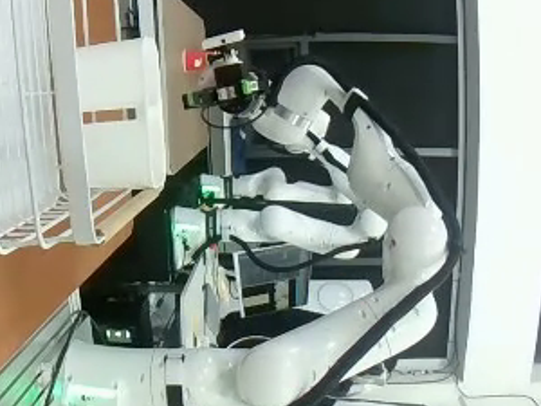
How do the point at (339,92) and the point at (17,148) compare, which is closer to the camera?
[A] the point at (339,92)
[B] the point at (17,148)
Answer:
B
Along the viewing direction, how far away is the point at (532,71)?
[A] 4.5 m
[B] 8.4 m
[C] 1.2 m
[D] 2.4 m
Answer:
A
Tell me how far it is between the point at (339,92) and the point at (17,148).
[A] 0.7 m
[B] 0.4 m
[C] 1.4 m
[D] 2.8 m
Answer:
A
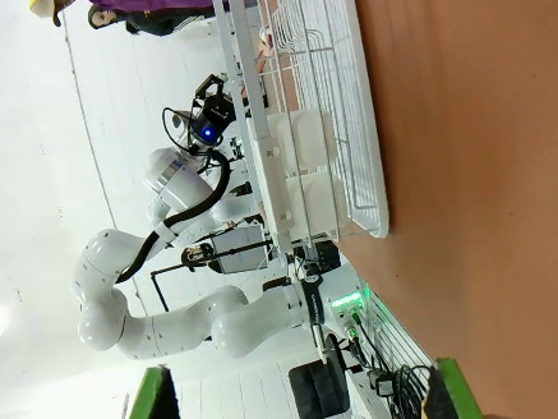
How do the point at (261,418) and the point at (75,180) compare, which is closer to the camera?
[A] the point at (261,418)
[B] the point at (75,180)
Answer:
A
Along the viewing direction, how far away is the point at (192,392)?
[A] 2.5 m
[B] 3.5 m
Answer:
B
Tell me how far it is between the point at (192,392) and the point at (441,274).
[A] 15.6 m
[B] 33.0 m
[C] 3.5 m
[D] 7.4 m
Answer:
C
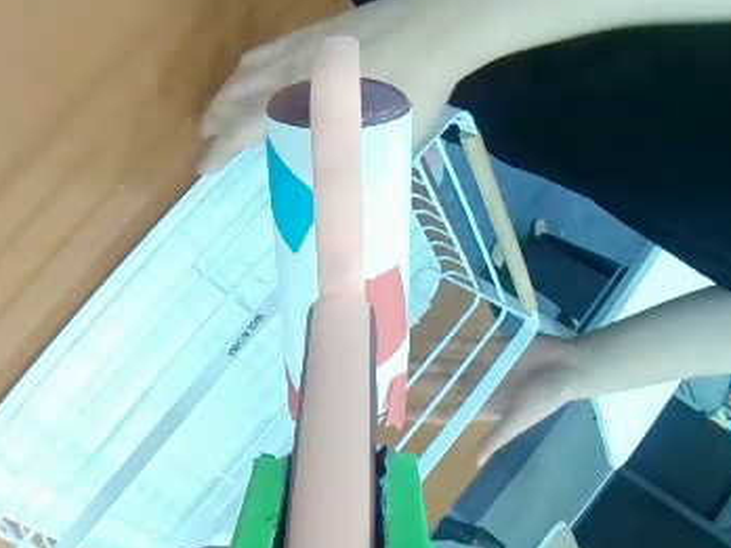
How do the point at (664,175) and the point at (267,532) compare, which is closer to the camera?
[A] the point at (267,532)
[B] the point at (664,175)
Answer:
A
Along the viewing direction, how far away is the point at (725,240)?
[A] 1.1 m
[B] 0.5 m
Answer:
B
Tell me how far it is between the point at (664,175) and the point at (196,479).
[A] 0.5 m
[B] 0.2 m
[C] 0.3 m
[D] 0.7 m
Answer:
A
